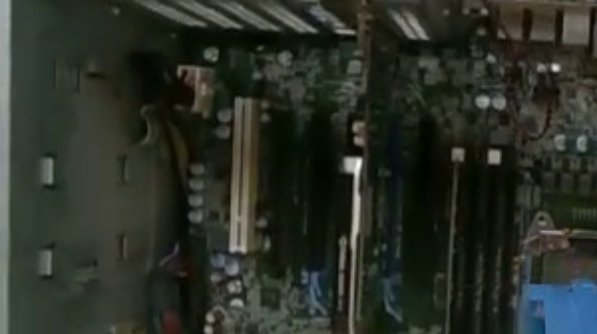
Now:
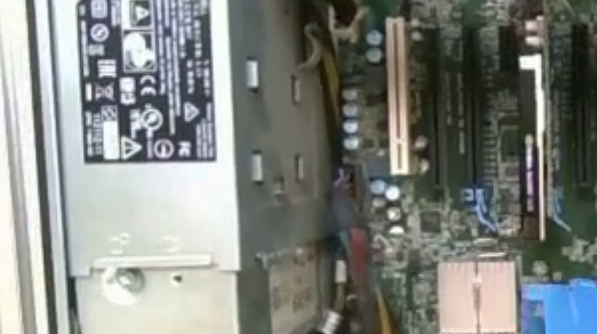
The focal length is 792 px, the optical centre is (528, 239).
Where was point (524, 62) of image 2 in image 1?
[347, 164]
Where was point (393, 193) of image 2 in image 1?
[232, 268]
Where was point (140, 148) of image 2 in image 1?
out of view
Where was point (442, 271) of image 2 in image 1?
out of view
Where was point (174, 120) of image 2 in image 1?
out of view
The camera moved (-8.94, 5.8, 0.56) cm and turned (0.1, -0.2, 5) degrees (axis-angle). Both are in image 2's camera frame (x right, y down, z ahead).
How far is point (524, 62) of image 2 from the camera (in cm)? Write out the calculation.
Match in image 1: (347, 164)
Lens distortion: small
Corrected for the turn = (347, 164) rotated by (-0.1, 0.2, -5) degrees = (344, 181)
Disparity in x = 344 − 524 = -180 px
Pixels from centre = 344 − 528 = -184 px
Depth = (focal length × move right − pixels from centre × move ahead) ÷ disparity = (792 × (-8.94) − (-184) × 0.56) ÷ (-180) = (-7080.48 − (-103.04)) ÷ (-180) = -6977.44 ÷ (-180) = 38.8 cm
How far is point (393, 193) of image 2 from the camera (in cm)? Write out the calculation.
Match in image 1: (232, 268)
Lens distortion: small
Corrected for the turn = (232, 268) rotated by (-0.1, 0.2, -5) degrees = (239, 295)
Disparity in x = 239 − 393 = -154 px
Pixels from centre = 239 − 528 = -289 px
Depth = (focal length × move right − pixels from centre × move ahead) ÷ disparity = (792 × (-8.94) − (-289) × 0.56) ÷ (-154) = (-7080.48 − (-161.84)) ÷ (-154) = -6918.64 ÷ (-154) = 44.9 cm
